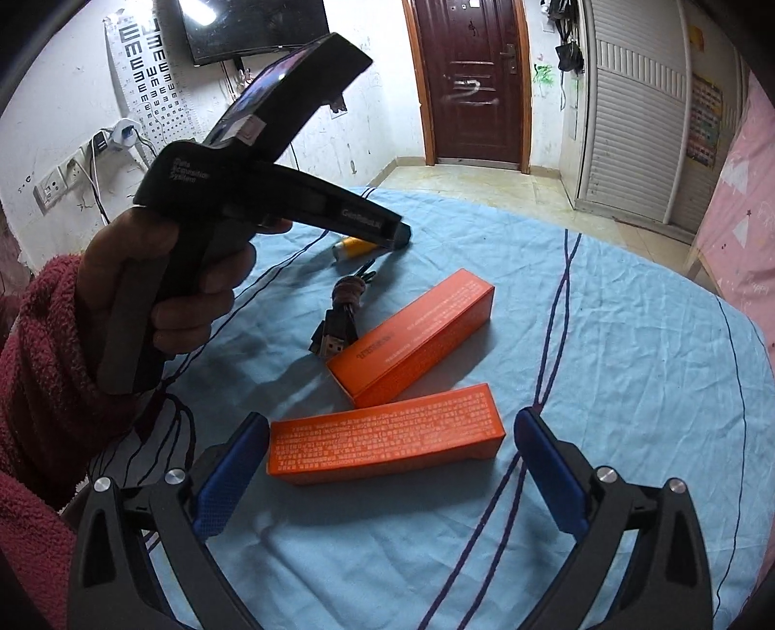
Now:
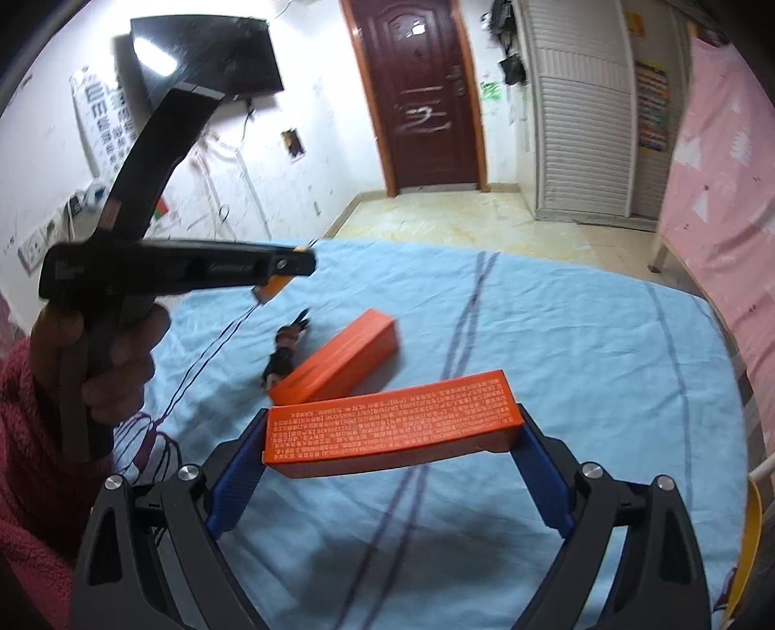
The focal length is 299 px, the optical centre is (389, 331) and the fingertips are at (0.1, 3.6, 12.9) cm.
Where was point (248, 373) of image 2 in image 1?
[291, 331]
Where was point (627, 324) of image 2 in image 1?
[703, 336]
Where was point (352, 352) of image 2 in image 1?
[445, 320]
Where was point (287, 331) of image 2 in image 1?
[351, 283]
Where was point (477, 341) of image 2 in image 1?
[572, 327]
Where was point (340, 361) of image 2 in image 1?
[429, 329]
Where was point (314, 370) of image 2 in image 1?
[393, 338]
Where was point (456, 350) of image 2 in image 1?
[551, 333]
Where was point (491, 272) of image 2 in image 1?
[578, 252]
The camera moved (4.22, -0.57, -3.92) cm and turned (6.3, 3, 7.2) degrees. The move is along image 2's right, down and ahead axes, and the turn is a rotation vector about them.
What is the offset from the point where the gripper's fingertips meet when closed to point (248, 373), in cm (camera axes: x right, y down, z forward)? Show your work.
Same point in image 1: (291, 331)
Lens distortion: too large to triangulate
Depth ≈ 21.9 cm
Right of the camera ≈ -11.3 cm
Down from the camera ≈ 3.4 cm
From the fingertips = (right, down, depth) - fingertips = (-11.3, 3.4, 21.9) - (0.1, 3.6, 12.9) = (-11.4, -0.2, 9.0) cm
Between the fingers? no
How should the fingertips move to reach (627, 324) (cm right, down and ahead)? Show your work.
Same point in image 1: (703, 336)
Lens distortion: too large to triangulate
Depth ≈ 17.7 cm
Right of the camera ≈ 18.6 cm
Down from the camera ≈ -0.5 cm
From the fingertips = (right, down, depth) - fingertips = (18.6, -0.5, 17.7) - (0.1, 3.6, 12.9) = (18.5, -4.1, 4.8) cm
Between the fingers? no
